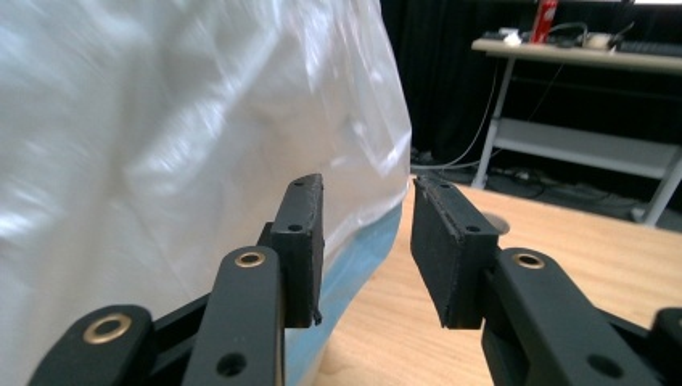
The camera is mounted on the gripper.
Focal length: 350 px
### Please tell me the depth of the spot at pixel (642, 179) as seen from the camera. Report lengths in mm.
Maybe 1632 millimetres.

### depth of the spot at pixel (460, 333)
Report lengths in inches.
Around 10.9 inches.

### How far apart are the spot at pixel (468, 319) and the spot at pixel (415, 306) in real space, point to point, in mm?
roughly 231 millimetres

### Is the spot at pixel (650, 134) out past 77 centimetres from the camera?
yes

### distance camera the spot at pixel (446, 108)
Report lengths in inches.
Its depth is about 76.8 inches.

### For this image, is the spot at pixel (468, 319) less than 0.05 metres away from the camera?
no

